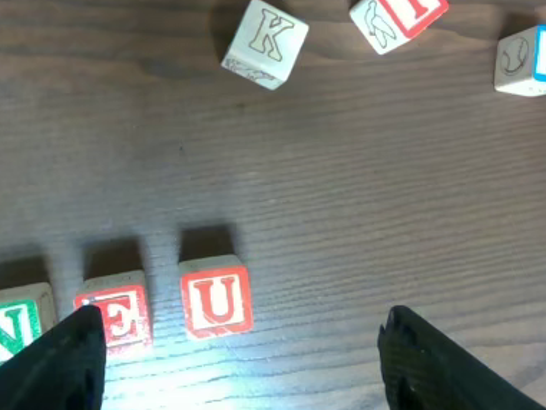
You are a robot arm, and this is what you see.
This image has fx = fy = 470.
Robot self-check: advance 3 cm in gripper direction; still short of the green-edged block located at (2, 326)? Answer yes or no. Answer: Yes
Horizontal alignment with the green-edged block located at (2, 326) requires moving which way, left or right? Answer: Left
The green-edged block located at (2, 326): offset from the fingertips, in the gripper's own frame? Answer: Left by 9.9 cm; down by 7.3 cm; forward by 7.4 cm
